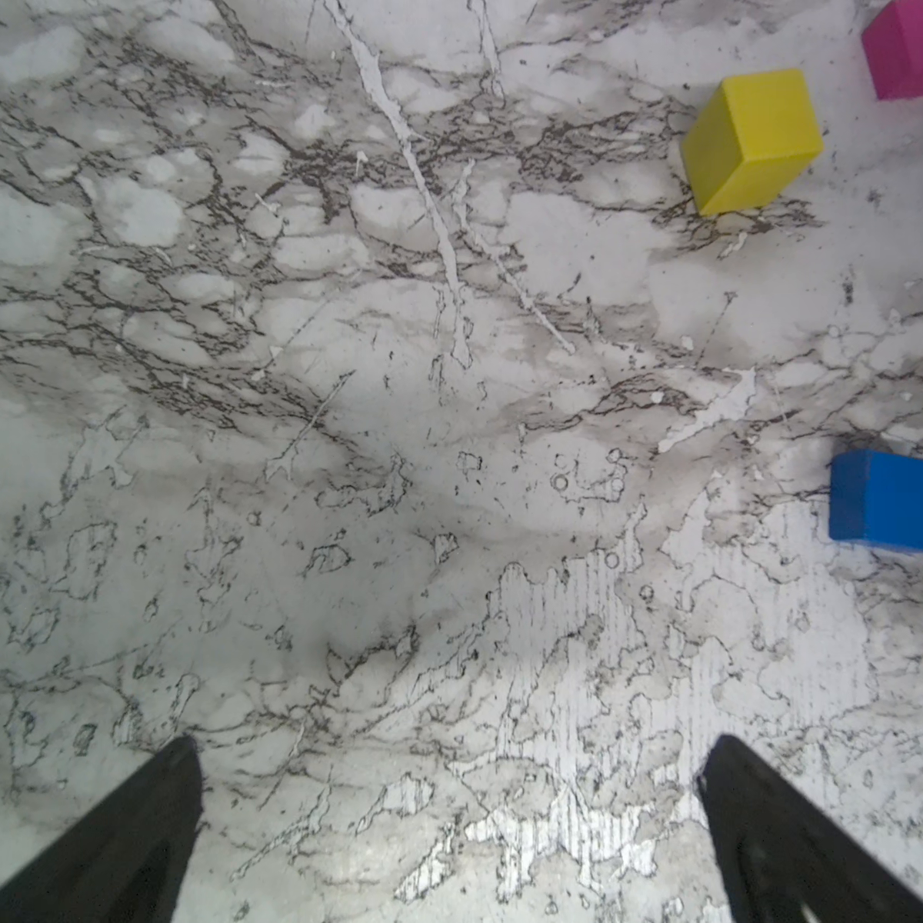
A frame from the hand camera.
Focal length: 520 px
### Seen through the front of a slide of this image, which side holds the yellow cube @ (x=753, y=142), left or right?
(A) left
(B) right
(B)

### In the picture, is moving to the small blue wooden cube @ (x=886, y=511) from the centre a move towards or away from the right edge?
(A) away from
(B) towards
(B)

